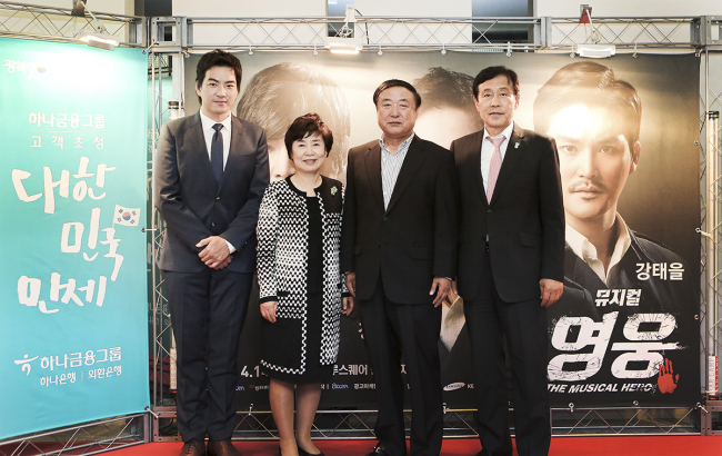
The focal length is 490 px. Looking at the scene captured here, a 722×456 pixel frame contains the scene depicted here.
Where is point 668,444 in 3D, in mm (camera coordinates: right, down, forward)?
(2038, 1434, 3248)

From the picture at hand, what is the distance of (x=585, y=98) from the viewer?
348 centimetres

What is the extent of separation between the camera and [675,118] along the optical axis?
3.50 meters

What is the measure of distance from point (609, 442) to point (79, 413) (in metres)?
3.50

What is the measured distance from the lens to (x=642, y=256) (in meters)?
3.49

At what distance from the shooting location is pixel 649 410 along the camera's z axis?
3615mm

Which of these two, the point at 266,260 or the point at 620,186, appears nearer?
the point at 266,260

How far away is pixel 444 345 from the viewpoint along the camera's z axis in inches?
138

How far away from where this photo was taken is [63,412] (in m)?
3.11

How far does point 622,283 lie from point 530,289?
1.24 metres

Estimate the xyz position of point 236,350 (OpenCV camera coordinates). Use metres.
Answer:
(-0.74, 0.73, 2.90)

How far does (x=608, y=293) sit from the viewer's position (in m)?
3.47

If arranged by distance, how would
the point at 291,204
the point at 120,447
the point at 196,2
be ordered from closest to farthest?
1. the point at 291,204
2. the point at 120,447
3. the point at 196,2

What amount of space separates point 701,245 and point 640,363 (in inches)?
38.1

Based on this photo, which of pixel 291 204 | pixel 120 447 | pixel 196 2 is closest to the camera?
pixel 291 204

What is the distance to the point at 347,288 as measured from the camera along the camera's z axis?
2.81 meters

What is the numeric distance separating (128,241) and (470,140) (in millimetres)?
2306

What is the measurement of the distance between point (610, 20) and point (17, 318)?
4.47 metres

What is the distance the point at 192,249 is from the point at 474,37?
3.25 metres

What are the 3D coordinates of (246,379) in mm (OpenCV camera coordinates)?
(-811, 1070, 3453)

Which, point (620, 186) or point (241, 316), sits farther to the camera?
point (620, 186)

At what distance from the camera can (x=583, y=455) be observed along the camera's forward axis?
10.1 ft

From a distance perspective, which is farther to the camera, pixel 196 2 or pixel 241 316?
pixel 196 2
